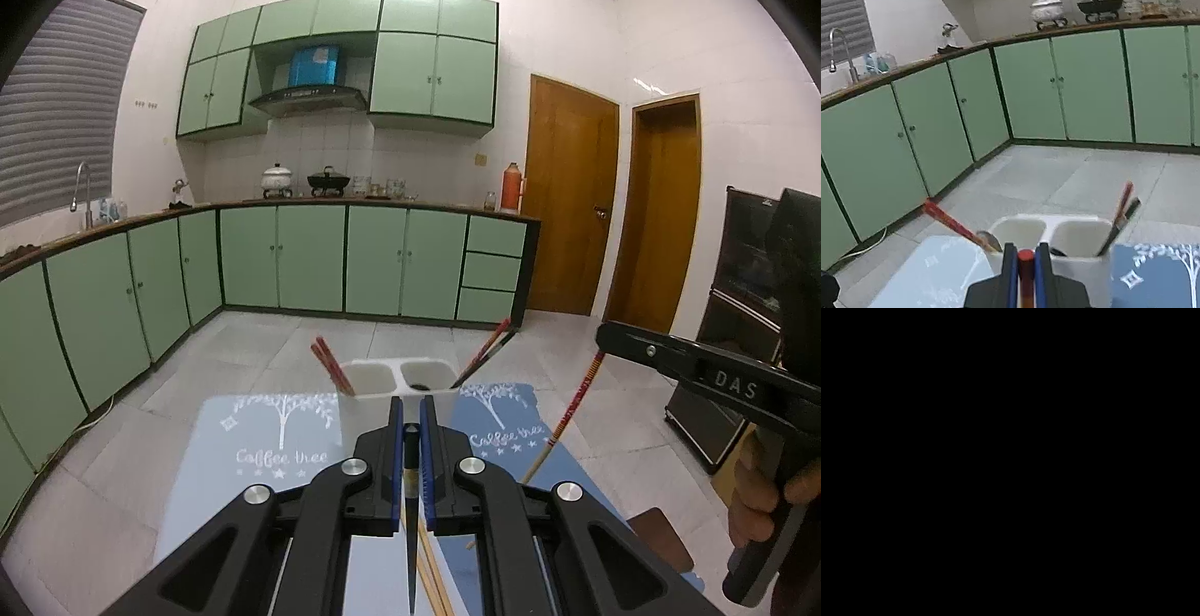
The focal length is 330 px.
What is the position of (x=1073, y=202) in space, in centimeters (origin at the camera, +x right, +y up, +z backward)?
(31.2, -23.5, -160.9)

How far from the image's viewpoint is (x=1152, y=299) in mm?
384

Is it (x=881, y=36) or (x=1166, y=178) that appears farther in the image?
(x=881, y=36)

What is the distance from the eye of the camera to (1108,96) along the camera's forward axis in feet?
6.33

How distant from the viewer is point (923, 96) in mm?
1815

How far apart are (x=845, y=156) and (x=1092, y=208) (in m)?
1.21

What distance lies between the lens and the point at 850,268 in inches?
57.56

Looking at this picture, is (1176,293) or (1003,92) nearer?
(1176,293)

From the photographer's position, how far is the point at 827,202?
1408 mm

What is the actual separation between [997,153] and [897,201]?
926mm

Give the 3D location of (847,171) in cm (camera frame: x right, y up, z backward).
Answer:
(-79.3, -7.7, -148.5)

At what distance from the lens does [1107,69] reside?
1.86 meters

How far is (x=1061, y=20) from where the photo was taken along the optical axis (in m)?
2.16

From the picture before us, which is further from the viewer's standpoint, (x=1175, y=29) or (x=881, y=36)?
(x=881, y=36)

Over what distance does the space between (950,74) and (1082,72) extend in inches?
31.90

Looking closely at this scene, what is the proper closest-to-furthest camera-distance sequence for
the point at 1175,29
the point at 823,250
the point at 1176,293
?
1. the point at 1176,293
2. the point at 823,250
3. the point at 1175,29

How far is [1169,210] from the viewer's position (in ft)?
4.42

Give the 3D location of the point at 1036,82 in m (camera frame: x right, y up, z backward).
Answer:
(0.171, 0.473, -2.186)

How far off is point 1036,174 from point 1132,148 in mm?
628

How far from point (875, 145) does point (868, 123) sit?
11.6 centimetres

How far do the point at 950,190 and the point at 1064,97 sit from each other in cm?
92.9

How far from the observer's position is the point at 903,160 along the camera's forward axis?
5.639 feet

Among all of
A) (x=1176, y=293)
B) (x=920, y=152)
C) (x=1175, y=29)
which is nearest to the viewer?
(x=1176, y=293)
